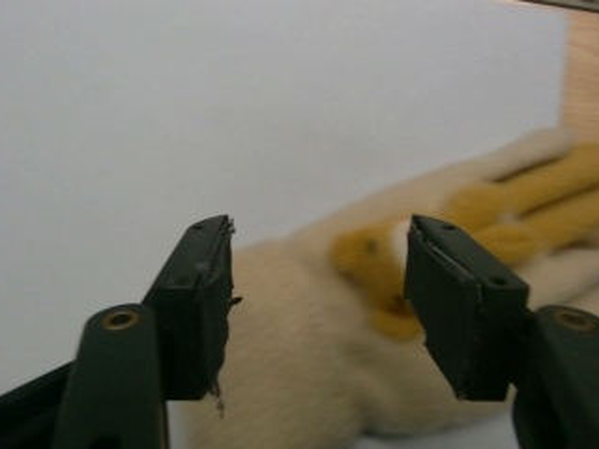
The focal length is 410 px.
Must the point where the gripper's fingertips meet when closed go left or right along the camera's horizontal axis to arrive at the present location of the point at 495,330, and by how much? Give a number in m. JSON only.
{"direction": "right", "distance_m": 0.029}

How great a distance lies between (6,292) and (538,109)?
0.269 m

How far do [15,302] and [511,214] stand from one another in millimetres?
200

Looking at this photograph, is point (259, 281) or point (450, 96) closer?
point (259, 281)

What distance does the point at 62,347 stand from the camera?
0.483ft

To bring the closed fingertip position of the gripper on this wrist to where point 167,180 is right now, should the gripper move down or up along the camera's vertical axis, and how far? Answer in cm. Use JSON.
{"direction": "up", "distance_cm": 2.7}

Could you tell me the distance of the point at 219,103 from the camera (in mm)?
217

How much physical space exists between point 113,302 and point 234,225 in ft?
0.187

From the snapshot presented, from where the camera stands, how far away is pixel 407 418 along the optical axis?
120 millimetres

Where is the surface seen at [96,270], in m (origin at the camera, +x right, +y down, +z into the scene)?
(-0.083, 0.019, 0.164)

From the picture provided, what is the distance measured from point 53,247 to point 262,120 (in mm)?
114

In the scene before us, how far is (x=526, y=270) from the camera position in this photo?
6.18 inches

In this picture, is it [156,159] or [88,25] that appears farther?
[88,25]

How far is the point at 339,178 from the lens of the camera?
191mm

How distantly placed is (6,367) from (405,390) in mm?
140

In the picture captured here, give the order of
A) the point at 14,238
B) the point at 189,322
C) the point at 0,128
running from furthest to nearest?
1. the point at 0,128
2. the point at 14,238
3. the point at 189,322

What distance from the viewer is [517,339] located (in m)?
0.071

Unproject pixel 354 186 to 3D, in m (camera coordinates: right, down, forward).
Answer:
(0.025, -0.018, 0.189)

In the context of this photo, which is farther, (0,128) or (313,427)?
(0,128)

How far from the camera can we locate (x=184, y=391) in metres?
0.073

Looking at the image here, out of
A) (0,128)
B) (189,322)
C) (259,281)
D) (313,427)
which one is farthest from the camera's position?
(0,128)

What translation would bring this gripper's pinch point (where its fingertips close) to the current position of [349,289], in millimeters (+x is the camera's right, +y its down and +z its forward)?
(12, 16, 28)

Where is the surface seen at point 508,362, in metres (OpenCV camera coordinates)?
(0.037, 0.024, 0.073)

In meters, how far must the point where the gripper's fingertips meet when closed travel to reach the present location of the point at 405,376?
0.049

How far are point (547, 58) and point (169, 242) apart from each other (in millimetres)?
241

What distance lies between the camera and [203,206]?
0.180 metres

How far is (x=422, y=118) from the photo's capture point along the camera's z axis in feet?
0.705
